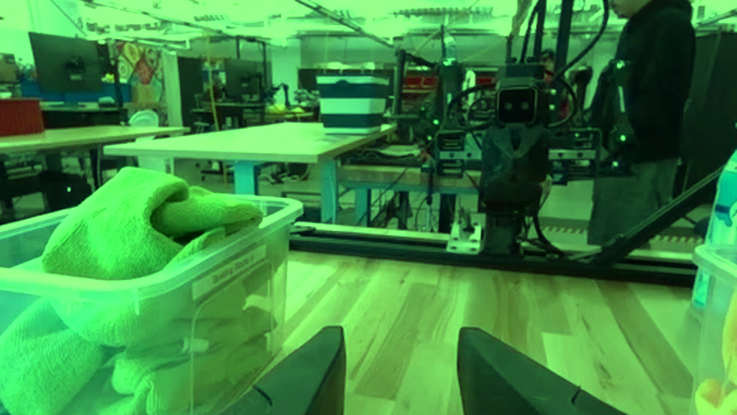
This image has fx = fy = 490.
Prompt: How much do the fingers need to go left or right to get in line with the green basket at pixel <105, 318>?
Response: Left 15.7 cm.

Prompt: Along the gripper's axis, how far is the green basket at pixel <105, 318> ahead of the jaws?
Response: Approx. 15.1 cm.

